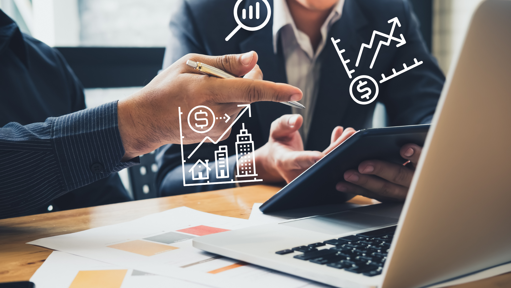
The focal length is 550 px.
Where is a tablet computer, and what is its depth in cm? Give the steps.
Position in the image: (342, 162)
Edge pixels: (262, 211), (428, 124)
Size in pixels = √((428 − 262)² + (211 − 124)²) = 187 px
Physical size ≈ 24.4 cm
Depth = focal length × physical size / size in pixels = 550 × 24.4 / 187 = 71.8 cm
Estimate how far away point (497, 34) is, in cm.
46.2
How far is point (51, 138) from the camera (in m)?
0.77
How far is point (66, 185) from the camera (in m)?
0.79
